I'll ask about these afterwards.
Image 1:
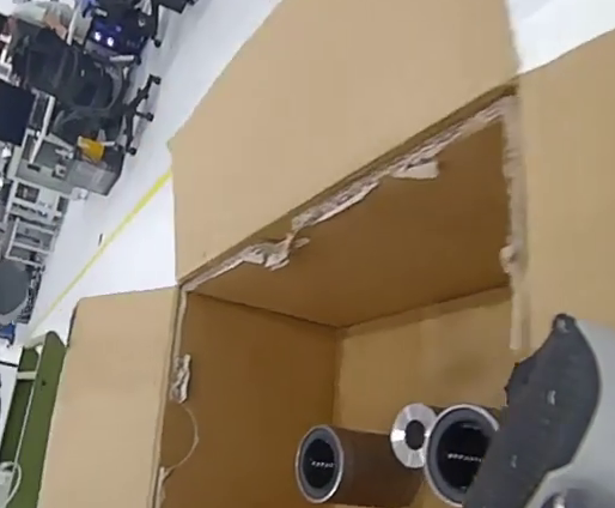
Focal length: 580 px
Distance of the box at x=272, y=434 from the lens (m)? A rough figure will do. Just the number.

0.44

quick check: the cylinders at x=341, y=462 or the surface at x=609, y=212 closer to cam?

surface at x=609, y=212

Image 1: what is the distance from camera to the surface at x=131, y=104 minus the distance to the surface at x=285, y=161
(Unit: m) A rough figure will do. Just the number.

4.01

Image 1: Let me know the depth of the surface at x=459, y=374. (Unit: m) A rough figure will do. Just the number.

0.38

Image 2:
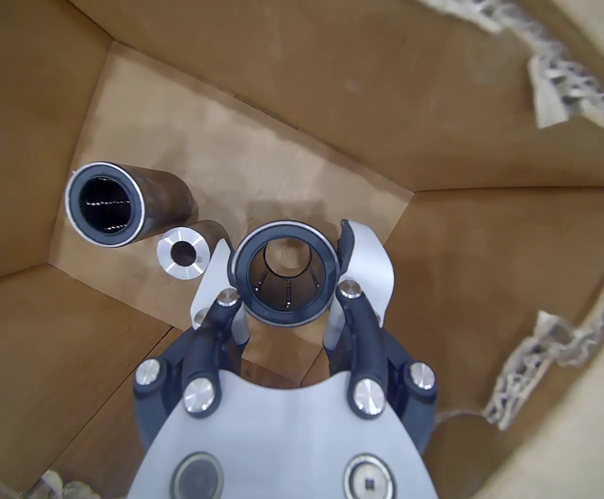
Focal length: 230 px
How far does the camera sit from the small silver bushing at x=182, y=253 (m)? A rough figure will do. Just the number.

0.16

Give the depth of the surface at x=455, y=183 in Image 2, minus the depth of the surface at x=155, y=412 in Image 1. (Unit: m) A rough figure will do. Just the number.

-0.28

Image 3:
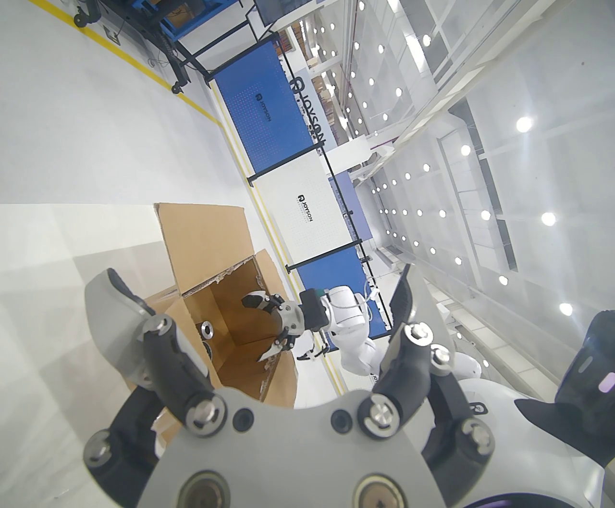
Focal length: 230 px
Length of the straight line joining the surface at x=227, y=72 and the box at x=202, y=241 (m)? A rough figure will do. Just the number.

3.61

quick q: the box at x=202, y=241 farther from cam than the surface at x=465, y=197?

no

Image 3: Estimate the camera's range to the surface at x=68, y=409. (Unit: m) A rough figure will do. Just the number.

0.25

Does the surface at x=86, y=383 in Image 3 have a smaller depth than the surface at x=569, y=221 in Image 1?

no

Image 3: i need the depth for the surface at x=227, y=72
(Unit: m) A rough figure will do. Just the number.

2.92

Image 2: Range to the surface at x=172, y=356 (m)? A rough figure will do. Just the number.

0.07

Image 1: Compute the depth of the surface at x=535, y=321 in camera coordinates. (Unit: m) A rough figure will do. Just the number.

0.17

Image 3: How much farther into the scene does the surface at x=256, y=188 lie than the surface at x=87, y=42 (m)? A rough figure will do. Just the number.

1.91

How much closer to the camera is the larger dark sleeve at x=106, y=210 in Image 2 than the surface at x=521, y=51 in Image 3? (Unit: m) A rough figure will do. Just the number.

2.90

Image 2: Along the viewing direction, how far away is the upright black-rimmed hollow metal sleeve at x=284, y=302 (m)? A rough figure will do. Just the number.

0.11

